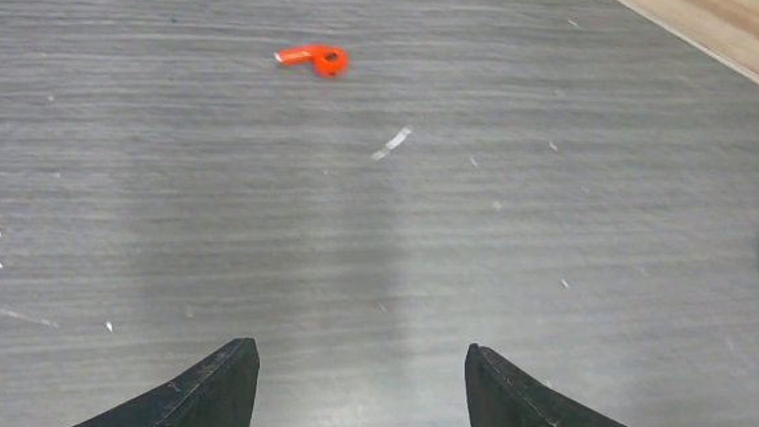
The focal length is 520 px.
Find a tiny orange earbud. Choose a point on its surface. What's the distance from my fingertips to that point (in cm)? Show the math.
Where the fingertips would meet: at (358, 353), depth ~ 14.9 cm
Tiny orange earbud: at (329, 59), depth ~ 24.1 cm
Forward = object depth - fingertip depth = 24.1 - 14.9 = 9.2 cm
Right of the fingertips ~ -1.5 cm
Down from the fingertips ~ -12.6 cm
Total distance = sqrt(forward**2 + right**2 + down**2) = sqrt(9.2**2 + (-1.5)**2 + (-12.6)**2) = 15.7 cm
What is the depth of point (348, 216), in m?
0.252
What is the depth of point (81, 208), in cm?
23.7
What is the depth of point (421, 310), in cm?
25.9
